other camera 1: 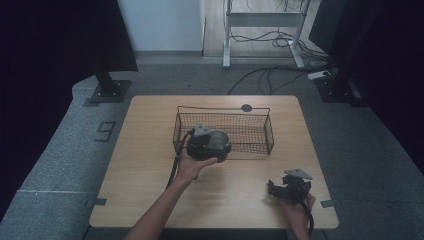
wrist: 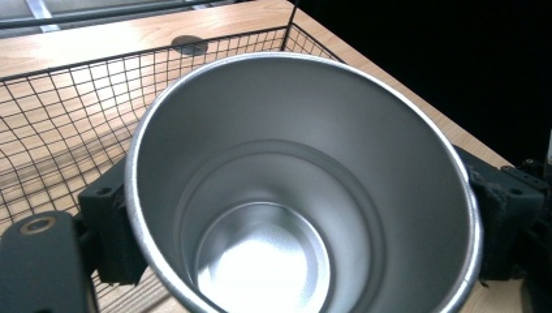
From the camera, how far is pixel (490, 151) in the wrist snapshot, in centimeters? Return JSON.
{"answer_cm": 38.3}
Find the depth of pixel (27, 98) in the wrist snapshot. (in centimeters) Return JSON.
{"answer_cm": 27.8}
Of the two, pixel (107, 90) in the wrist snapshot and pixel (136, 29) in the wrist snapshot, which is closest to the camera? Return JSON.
{"answer": "pixel (107, 90) in the wrist snapshot"}
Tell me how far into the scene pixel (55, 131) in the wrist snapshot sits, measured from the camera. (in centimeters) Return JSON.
{"answer_cm": 26.2}
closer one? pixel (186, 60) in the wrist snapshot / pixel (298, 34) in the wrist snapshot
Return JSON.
{"answer": "pixel (186, 60) in the wrist snapshot"}
